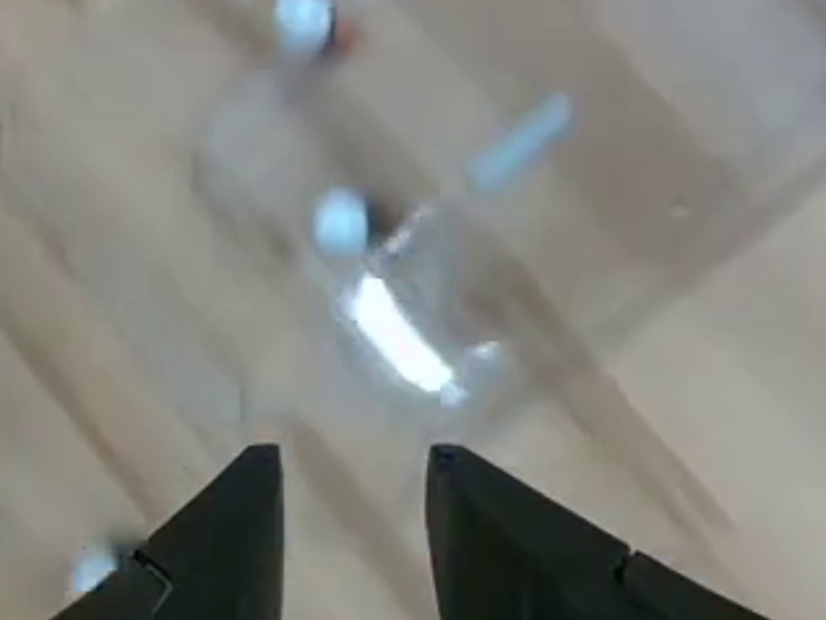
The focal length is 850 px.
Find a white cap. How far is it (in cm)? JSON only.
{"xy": [342, 209], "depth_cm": 28.9}
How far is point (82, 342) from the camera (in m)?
0.373
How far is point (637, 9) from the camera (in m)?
0.287
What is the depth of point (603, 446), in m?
0.310
